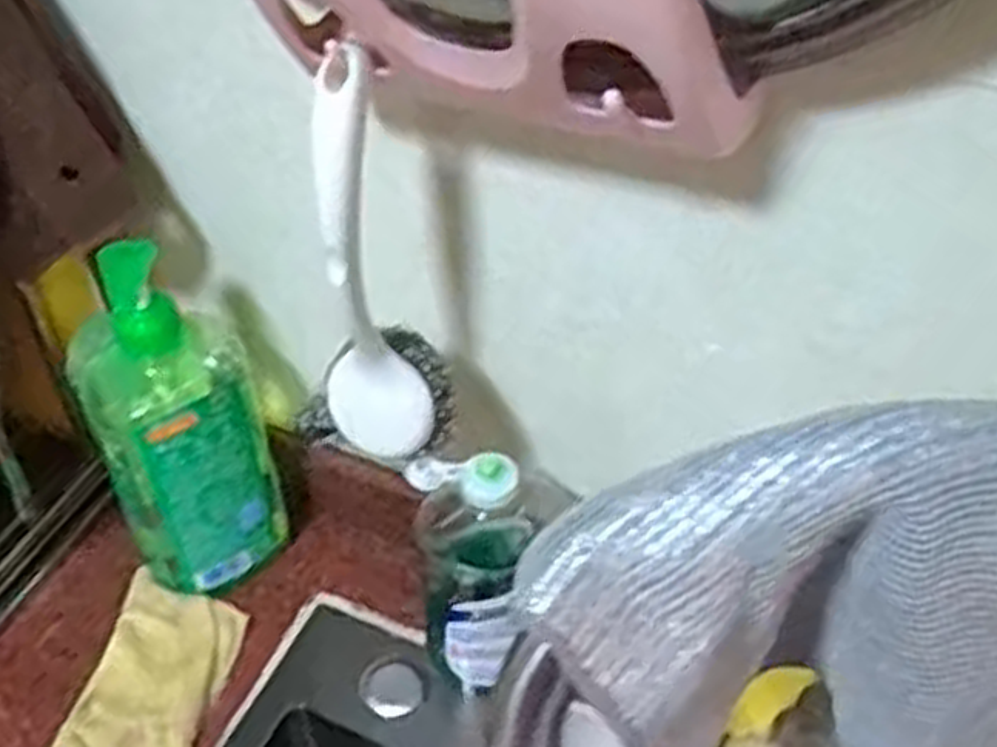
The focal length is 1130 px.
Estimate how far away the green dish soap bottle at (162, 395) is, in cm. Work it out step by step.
Edge pixels: (104, 244), (244, 577)
True size: about 21.5 cm
Apparent size = sqrt((244 - 104)^2 + (577 - 244)^2) = 361 px
Depth = focal length * true size / apparent size = 1130 * 21.5 / 361 = 67.3 cm
